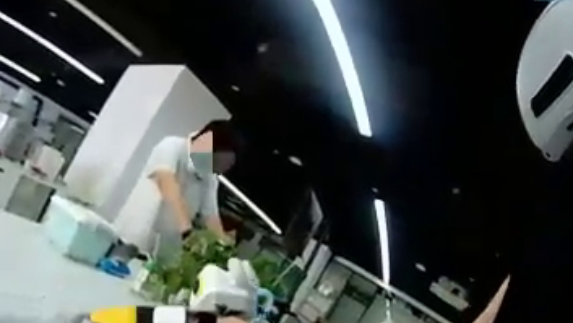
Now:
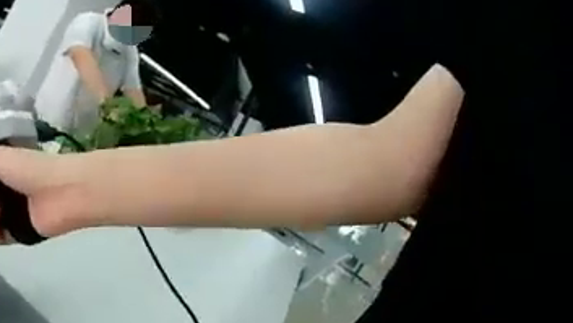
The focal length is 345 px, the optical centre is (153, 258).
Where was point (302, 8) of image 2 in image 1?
[369, 133]
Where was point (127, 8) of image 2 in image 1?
[209, 135]
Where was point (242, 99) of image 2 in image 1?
[314, 229]
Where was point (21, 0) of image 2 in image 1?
[109, 109]
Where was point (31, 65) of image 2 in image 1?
[114, 175]
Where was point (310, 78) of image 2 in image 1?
[377, 204]
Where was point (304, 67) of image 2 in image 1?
[370, 192]
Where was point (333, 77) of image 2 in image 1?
[398, 206]
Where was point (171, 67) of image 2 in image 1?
[245, 188]
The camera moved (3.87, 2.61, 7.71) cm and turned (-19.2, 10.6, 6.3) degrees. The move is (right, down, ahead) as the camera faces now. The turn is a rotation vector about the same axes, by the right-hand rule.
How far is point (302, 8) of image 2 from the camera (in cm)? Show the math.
In image 1: (369, 133)
Lens distortion: too large to triangulate
Estimated depth ~ 202.2 cm
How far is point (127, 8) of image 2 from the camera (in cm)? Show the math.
In image 1: (209, 135)
Lens distortion: too large to triangulate
Estimated depth ~ 139.7 cm
